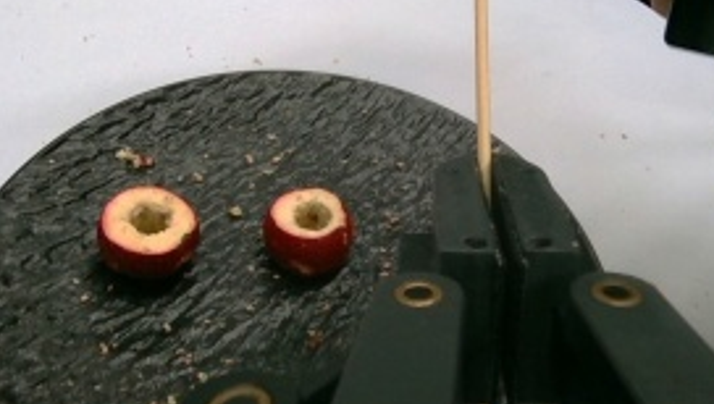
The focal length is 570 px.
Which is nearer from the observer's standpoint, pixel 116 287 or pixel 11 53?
pixel 116 287

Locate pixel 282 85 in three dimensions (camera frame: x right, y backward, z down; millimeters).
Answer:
(-32, -257, -52)

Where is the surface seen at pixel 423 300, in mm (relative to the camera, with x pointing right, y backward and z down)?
(9, -74, 13)

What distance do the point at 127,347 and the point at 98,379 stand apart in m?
0.01

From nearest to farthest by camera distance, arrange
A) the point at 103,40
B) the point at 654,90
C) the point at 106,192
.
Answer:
1. the point at 106,192
2. the point at 103,40
3. the point at 654,90

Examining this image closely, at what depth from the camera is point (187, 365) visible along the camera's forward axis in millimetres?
176

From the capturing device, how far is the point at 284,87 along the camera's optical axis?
0.842 ft

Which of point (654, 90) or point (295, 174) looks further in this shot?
point (654, 90)

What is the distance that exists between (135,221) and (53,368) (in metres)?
0.05

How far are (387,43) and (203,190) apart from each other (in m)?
0.17

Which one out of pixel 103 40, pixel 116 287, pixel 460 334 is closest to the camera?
pixel 460 334

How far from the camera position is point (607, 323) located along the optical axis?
63mm

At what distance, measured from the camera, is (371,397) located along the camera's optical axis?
0.184 feet

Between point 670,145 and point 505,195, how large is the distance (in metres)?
0.28

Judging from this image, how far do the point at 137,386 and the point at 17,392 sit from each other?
0.091ft

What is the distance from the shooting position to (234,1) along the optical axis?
0.34 meters

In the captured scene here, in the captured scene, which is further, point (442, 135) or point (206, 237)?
point (442, 135)

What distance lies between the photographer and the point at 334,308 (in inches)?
7.83

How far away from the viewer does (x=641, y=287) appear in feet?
0.23

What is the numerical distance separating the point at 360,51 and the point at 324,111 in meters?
0.09

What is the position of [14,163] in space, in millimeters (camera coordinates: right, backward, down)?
(-127, -229, -15)

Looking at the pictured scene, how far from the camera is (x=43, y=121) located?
0.806 ft

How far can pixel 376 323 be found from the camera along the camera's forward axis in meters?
0.07
